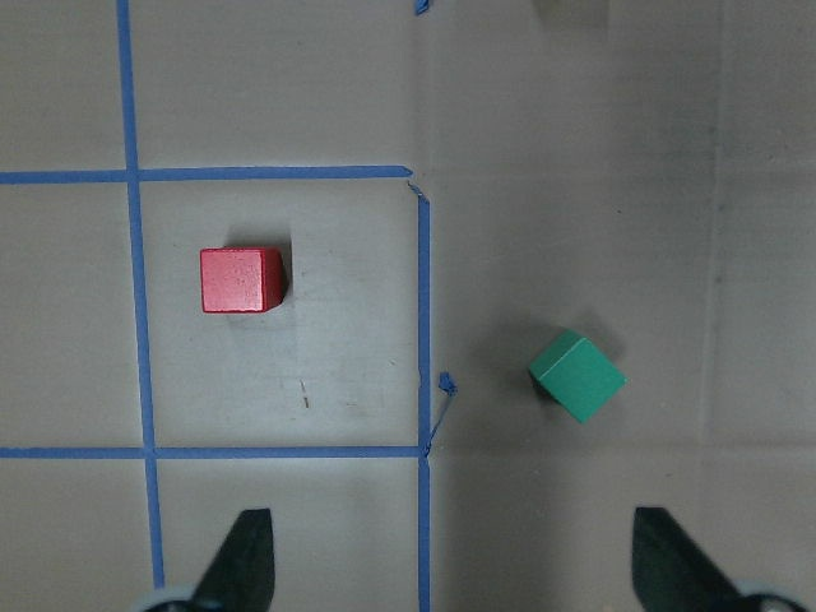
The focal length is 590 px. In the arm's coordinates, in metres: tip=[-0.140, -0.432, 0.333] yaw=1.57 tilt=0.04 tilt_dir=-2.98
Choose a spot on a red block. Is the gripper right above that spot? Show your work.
Red block: pixel (242, 277)
Where the gripper would land: (431, 345)
Offset right in the picture ≈ -0.142 m
Offset up in the picture ≈ 0.062 m
Picture right, in the arm's axes = (cos(yaw), sin(yaw)) = (cos(1.57), sin(1.57)) = (0.001, 1.000)
Picture up, in the arm's axes = (-sin(yaw), cos(yaw)) = (-1.000, 0.001)
Move = offset right × picture right + offset up × picture up = -0.142 × (0.001, 1.000) + 0.062 × (-1.000, 0.001) = (-0.062, -0.142) m
Goal = tip + move = (-0.140, -0.432) + (-0.062, -0.142) = (-0.202, -0.574) m
Length of the move = √((-0.062)² + (-0.142)²) = 0.155 m
Lined up (within 0.02 m)? 0.155 ≥ 0.02, so no
